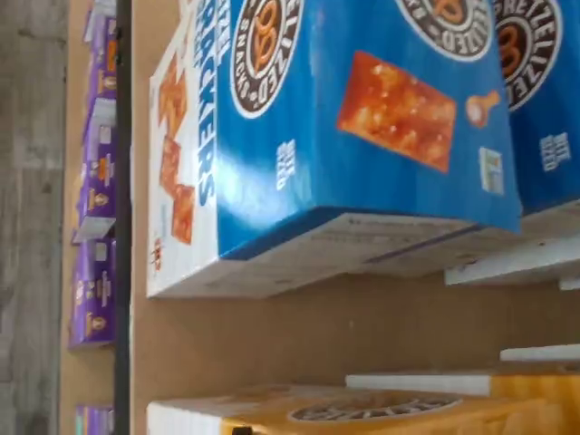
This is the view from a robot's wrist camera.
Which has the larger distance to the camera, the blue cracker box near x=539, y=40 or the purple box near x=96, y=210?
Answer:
the purple box
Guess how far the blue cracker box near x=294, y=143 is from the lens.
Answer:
154 mm
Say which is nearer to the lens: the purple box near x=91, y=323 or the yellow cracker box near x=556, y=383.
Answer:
the yellow cracker box
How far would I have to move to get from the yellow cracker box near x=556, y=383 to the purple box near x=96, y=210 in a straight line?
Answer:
673 mm
